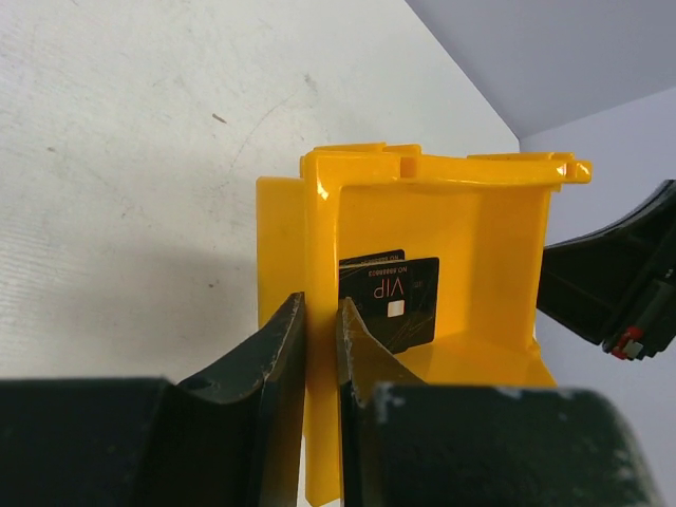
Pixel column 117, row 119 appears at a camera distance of 26.4 cm.
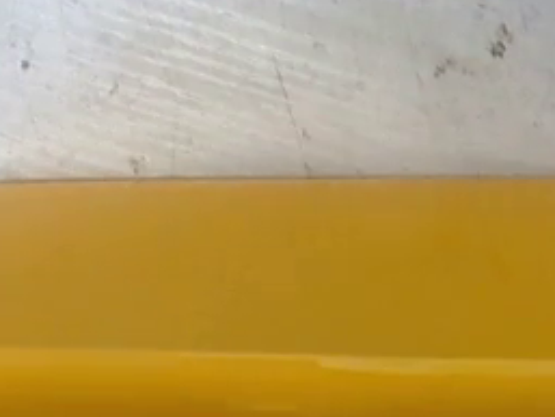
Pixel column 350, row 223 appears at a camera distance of 11.7 cm.
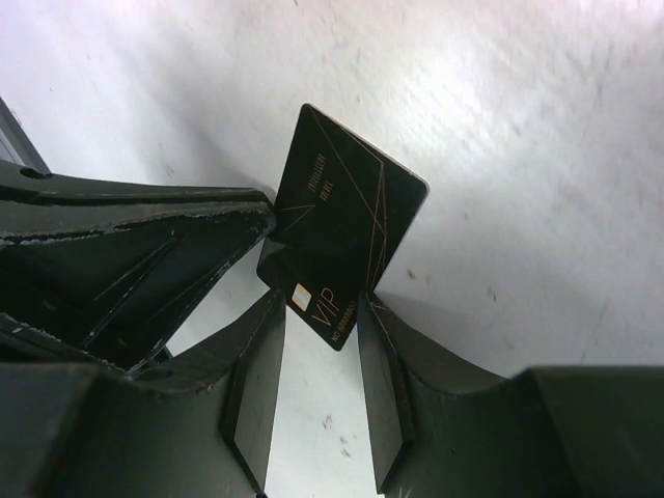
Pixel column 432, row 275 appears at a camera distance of 12.9 cm.
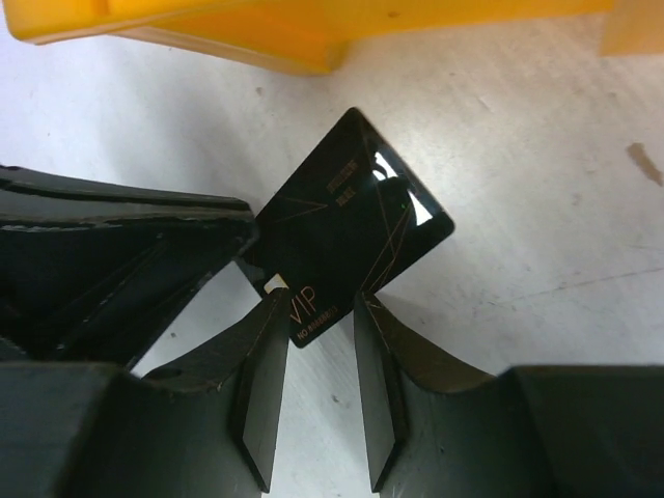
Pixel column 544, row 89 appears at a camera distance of 10.7 cm.
